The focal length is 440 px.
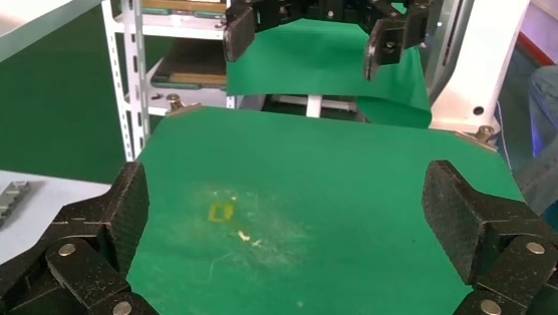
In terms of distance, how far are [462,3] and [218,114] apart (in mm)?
1702

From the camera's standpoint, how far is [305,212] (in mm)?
609

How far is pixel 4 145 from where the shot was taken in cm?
199.4

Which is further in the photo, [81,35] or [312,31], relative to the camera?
[81,35]

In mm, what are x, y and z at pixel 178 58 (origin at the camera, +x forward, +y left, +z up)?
(1958, 461, 452)

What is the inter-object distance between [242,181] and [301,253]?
0.511 feet

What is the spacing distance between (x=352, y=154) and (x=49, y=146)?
177.7cm

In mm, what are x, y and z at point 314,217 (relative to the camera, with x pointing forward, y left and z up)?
(604, -48, -81)

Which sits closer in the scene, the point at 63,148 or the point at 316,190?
the point at 316,190

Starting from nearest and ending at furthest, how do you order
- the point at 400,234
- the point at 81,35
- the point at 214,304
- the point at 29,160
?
the point at 214,304 → the point at 400,234 → the point at 29,160 → the point at 81,35

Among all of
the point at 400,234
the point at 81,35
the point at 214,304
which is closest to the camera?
the point at 214,304

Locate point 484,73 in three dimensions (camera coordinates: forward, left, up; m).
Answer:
(2.159, -0.992, 0.408)

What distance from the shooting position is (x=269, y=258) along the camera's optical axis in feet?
1.759

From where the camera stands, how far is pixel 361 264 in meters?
0.545

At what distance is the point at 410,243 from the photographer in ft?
1.916

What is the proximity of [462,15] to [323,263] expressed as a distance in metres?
1.909

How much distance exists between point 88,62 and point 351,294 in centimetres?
273.1

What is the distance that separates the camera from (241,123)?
77.8 centimetres

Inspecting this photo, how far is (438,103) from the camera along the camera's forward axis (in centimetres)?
232.3

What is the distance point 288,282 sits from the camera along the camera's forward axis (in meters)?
0.510

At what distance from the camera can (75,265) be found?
100 mm

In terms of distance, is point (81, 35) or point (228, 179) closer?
point (228, 179)
